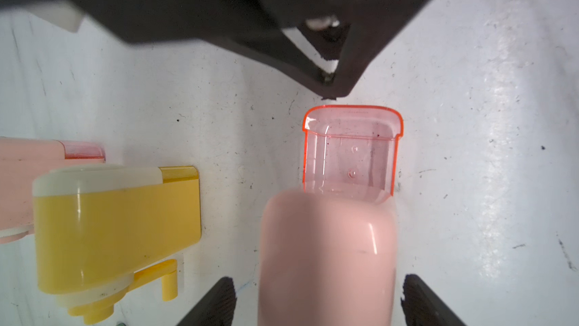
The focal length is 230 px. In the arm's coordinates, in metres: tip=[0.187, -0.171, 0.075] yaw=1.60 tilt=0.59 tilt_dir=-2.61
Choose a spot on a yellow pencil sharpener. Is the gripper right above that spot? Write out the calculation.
Yellow pencil sharpener: pixel (115, 217)
Spot straight below the gripper: (306, 284)
Offset right in the image ≈ -0.119 m
Offset up in the image ≈ 0.017 m
Image right, in the arm's axes = (cos(yaw), sin(yaw)) = (cos(1.60), sin(1.60)) = (-0.029, 1.000)
Image up, in the arm's axes = (-sin(yaw), cos(yaw)) = (-1.000, -0.029)
Move = offset right × image right + offset up × image up = -0.119 × (-0.029, 1.000) + 0.017 × (-1.000, -0.029) = (-0.014, -0.119) m
New position = tip + move = (0.187, -0.171) + (-0.014, -0.119) = (0.173, -0.290) m
Length of the move = √((-0.014)² + (-0.119)²) = 0.120 m
Lined up (within 0.02 m)? 0.120 ≥ 0.02, so no
